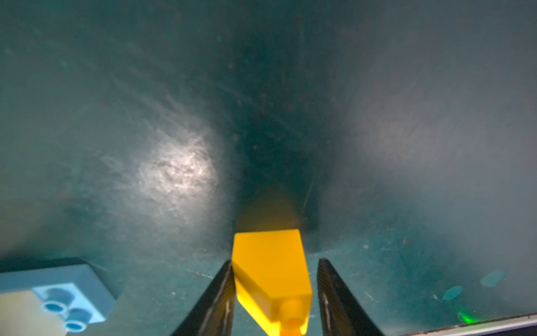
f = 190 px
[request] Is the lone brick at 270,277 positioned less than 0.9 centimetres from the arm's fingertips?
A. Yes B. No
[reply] B
